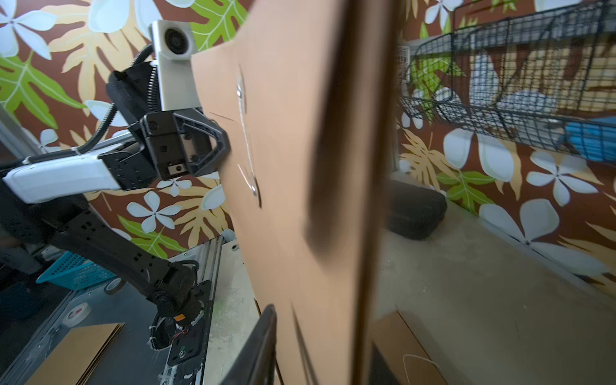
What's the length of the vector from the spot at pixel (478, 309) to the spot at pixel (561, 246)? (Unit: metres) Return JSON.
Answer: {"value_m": 0.209}
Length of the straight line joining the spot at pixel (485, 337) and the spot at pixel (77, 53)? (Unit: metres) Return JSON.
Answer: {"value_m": 1.017}
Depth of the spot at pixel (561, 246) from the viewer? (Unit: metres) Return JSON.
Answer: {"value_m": 0.422}
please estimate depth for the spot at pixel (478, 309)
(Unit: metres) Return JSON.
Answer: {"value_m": 0.400}
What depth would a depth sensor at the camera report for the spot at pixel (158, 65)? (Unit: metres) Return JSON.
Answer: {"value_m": 0.223}
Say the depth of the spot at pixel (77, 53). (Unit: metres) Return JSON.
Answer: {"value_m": 0.516}
